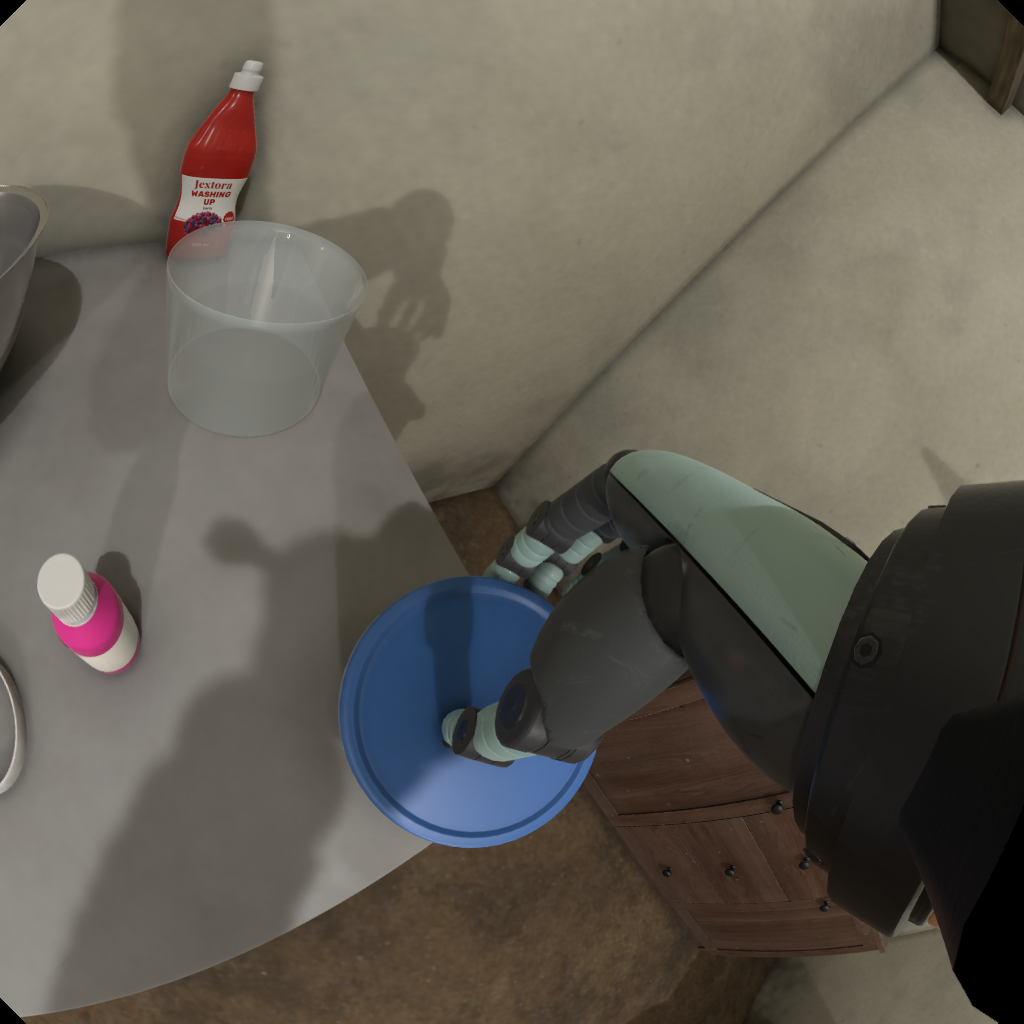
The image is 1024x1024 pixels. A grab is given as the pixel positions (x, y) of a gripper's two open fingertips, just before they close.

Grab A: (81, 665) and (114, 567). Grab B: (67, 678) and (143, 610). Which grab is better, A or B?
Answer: A

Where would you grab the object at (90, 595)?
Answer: [[56, 549], [123, 678]]

